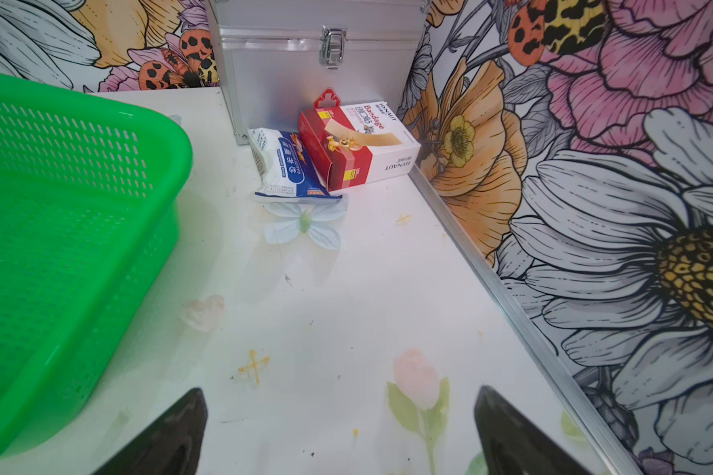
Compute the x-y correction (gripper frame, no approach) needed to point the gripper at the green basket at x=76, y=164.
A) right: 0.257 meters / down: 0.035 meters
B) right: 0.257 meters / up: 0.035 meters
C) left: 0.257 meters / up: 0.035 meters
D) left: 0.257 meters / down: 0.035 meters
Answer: C)
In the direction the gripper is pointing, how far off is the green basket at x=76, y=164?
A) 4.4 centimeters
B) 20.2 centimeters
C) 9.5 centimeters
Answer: B)
